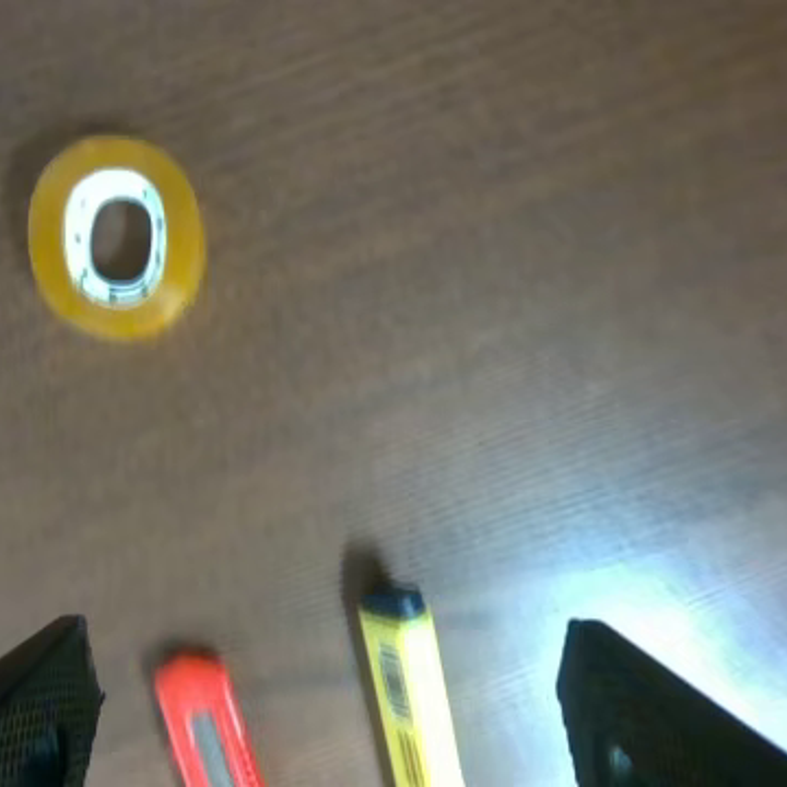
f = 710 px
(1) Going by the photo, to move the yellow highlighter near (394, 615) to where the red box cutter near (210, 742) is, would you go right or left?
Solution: left
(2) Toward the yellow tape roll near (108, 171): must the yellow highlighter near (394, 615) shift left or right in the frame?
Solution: left
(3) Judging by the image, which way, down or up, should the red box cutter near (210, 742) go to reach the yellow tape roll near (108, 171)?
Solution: up
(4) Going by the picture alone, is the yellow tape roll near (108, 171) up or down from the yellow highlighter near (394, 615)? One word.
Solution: up
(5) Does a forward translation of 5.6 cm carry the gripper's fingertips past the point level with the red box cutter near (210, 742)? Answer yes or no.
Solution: no
